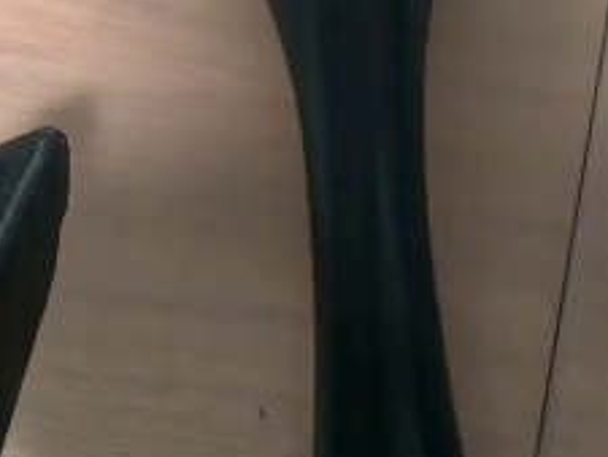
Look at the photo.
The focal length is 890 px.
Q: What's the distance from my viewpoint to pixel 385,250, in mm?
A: 128
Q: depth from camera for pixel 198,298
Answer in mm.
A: 142
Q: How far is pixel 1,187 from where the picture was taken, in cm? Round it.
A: 11
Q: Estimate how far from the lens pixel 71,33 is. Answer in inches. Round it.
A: 6
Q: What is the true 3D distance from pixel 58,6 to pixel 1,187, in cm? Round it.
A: 5
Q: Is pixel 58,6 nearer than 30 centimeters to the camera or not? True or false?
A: true
